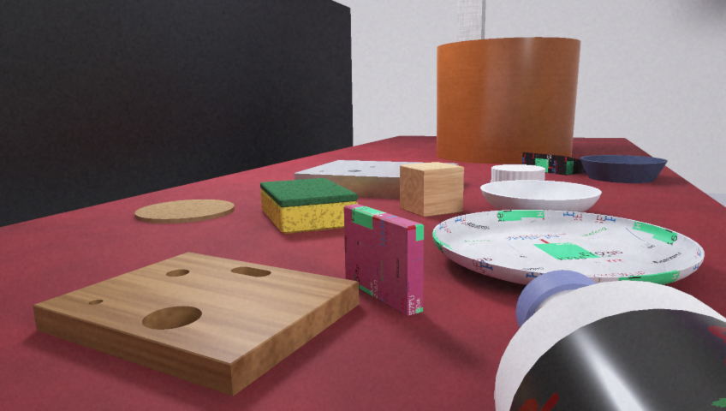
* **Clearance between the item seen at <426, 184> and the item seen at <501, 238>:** 69 mm
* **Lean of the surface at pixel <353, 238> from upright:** 0°
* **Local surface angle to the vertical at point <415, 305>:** 0°
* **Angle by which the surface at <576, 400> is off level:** 47°
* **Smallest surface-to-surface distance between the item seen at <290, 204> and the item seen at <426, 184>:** 59 mm
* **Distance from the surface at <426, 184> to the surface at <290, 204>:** 123 mm
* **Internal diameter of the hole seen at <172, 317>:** 24 mm
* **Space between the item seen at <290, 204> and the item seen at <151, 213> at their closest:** 27 mm
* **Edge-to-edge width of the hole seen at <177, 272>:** 12 mm
